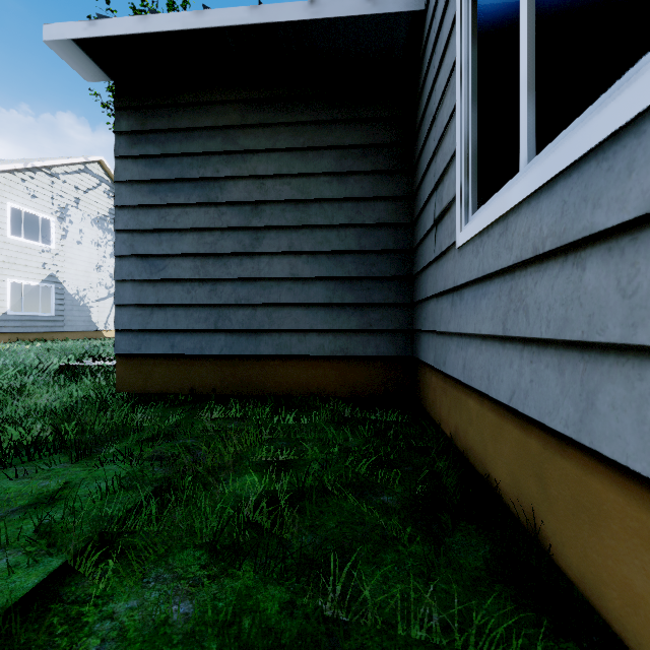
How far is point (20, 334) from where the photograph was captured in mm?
13227

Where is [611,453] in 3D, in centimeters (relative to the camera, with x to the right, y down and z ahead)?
(62, 28, 70)

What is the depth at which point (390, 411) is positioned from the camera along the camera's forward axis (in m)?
2.57

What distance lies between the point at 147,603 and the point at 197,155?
3.48 metres

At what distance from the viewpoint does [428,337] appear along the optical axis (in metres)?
2.49

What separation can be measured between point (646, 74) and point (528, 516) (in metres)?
1.21

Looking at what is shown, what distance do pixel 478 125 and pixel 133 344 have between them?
3388 mm

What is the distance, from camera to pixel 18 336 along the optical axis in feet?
43.1

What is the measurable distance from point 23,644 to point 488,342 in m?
1.68

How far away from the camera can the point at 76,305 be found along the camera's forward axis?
15.9 m

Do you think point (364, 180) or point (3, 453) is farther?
point (364, 180)

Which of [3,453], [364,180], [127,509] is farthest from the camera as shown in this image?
[364,180]

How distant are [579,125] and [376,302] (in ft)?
7.44

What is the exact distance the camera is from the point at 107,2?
1167 centimetres

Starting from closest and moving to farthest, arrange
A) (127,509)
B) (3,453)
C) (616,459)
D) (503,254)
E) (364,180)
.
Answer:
(616,459), (503,254), (127,509), (3,453), (364,180)

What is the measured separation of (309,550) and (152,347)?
2.81 meters

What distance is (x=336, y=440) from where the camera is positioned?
2.11 metres

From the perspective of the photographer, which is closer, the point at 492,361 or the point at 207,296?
the point at 492,361

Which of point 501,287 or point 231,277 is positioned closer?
point 501,287

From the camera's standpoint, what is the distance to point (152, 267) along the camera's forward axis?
129 inches

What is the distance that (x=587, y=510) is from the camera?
2.66 feet

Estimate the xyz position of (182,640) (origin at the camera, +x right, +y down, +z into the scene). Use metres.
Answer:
(-0.34, 0.75, 0.78)

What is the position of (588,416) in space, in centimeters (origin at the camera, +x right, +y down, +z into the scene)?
(63, 22, 78)
